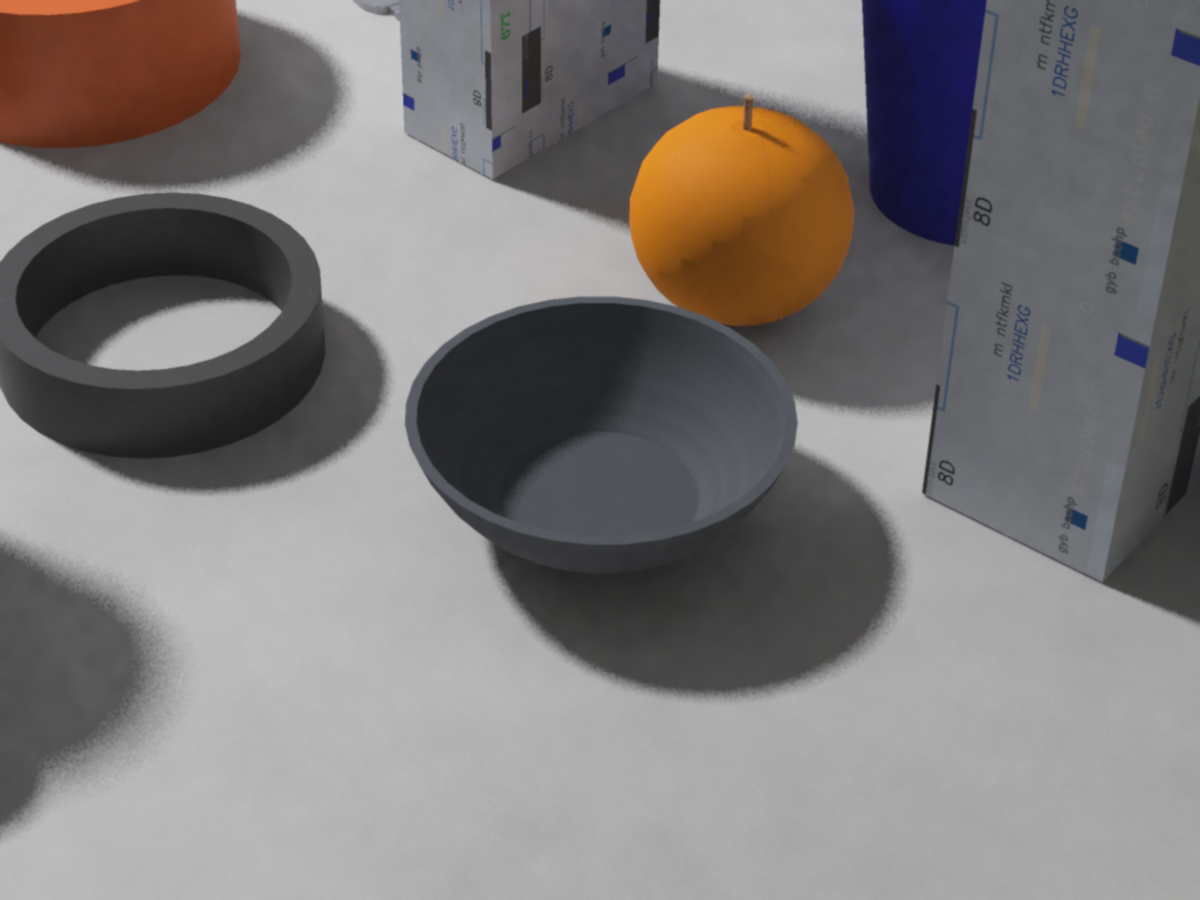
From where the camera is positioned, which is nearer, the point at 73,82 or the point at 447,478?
the point at 447,478

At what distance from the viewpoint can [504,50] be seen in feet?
2.466

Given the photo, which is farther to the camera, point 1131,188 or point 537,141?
point 537,141

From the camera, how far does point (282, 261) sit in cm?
70.8

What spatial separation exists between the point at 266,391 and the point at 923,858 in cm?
22.4

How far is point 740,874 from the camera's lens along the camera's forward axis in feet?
1.851

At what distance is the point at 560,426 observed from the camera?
0.677 metres

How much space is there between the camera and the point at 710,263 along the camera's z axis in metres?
0.687

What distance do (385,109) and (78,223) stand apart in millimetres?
131

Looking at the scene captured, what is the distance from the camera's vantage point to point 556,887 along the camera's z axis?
1.839ft

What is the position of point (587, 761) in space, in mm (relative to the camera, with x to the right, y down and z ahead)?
(-3, 74, 590)

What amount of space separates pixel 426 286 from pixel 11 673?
18.7 centimetres

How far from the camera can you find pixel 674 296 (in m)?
0.704

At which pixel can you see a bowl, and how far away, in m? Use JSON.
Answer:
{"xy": [600, 431], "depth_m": 0.678}

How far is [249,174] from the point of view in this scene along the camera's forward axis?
778 millimetres

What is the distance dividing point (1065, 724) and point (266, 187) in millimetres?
312

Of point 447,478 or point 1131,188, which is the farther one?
point 447,478

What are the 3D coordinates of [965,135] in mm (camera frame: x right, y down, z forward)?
(106, -91, 723)
